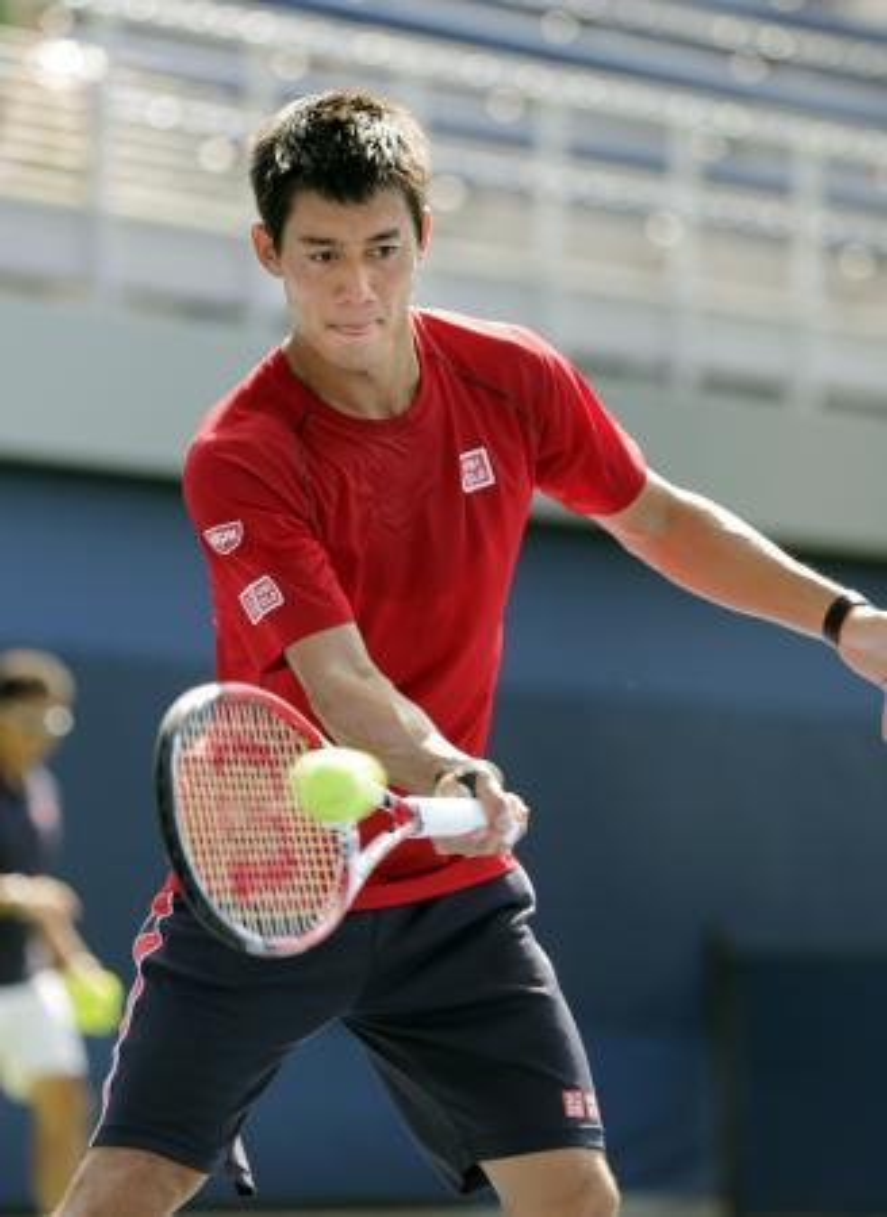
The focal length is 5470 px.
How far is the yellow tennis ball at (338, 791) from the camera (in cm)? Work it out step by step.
Edge pixels: (289, 785), (387, 785)
Actual size ≈ 11.7 cm
Size in pixels = 387 - 289 = 98 px
Depth = focal length * actual size / size in pixels = 5470 * 11.7 / 98 = 653.1 cm
